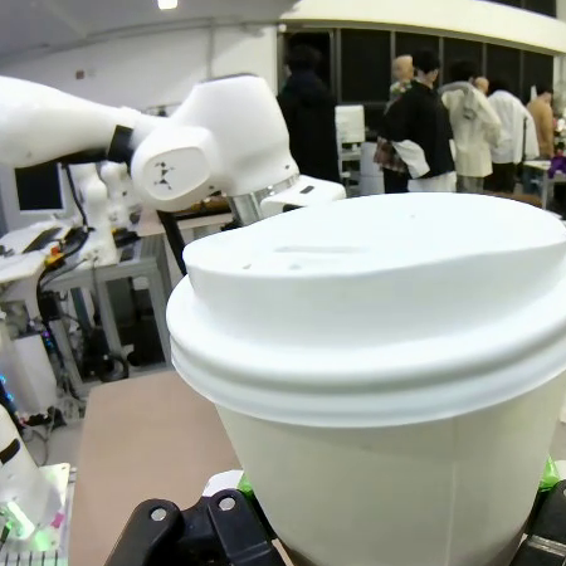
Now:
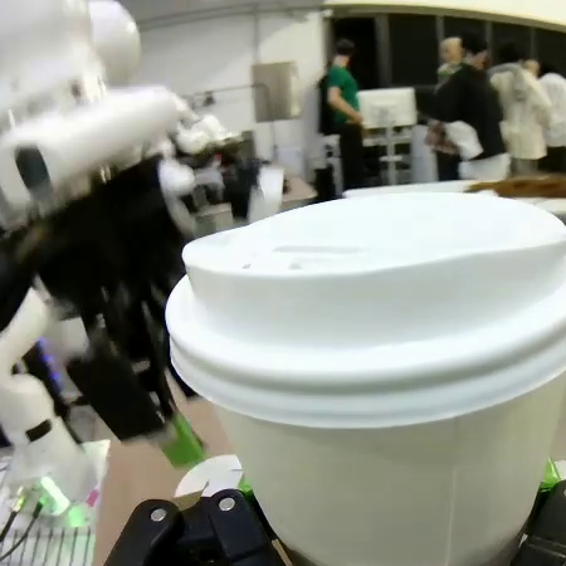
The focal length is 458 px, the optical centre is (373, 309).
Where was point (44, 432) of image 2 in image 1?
[13, 453]
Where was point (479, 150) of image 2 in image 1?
[427, 168]
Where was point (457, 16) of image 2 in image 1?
[409, 32]
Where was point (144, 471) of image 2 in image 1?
[108, 495]
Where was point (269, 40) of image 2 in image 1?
[224, 55]
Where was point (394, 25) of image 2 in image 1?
[346, 41]
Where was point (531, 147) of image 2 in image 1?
[478, 165]
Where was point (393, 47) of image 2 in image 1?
[345, 63]
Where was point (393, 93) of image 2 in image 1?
[343, 110]
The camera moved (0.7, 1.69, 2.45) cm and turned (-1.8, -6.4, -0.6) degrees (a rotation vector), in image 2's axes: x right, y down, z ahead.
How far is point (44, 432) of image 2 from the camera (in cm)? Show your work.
In image 1: (13, 453)
Lens distortion: too large to triangulate
Estimated depth ≈ 62.8 cm
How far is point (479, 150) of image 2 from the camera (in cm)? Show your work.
In image 1: (427, 168)
Lens distortion: too large to triangulate
Estimated depth ≈ 274.9 cm
